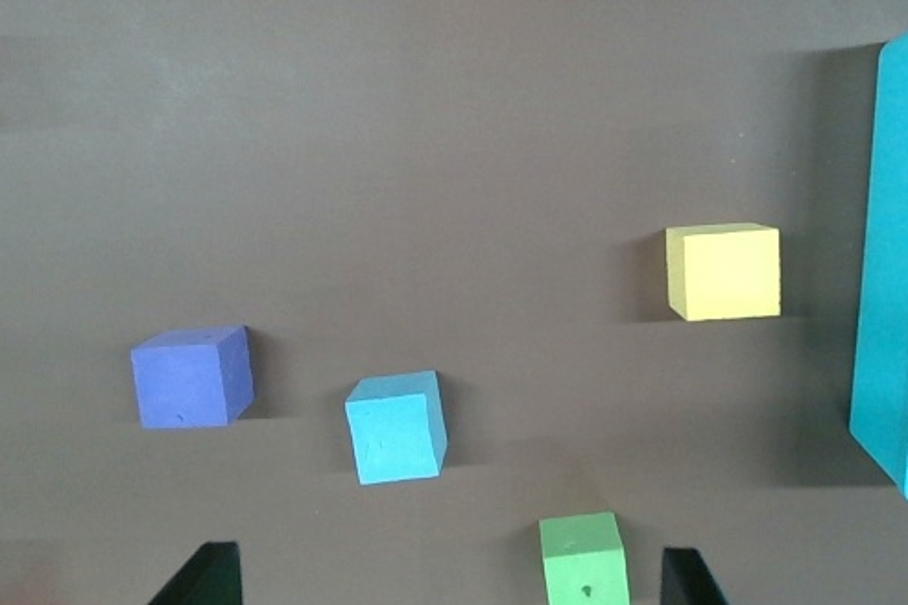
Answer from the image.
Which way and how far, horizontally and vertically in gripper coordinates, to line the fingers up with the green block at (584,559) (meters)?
Move the gripper 0.072 meters right and 0.169 meters down.
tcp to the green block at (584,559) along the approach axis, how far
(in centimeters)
About 34.1 centimeters, forward only.
